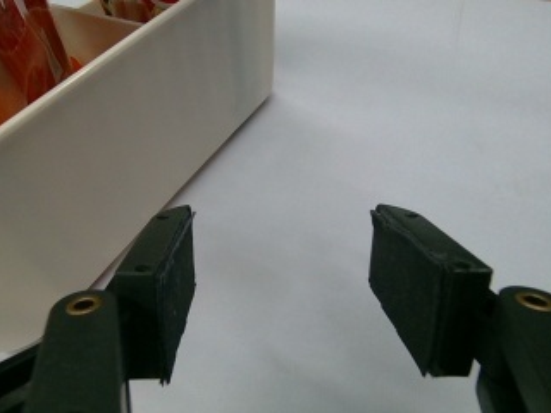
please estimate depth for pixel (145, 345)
It's 0.070 m away.

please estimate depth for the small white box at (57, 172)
It's 0.121 m away.

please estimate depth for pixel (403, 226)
It's 0.089 m away.

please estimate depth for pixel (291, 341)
It's 0.153 m away.

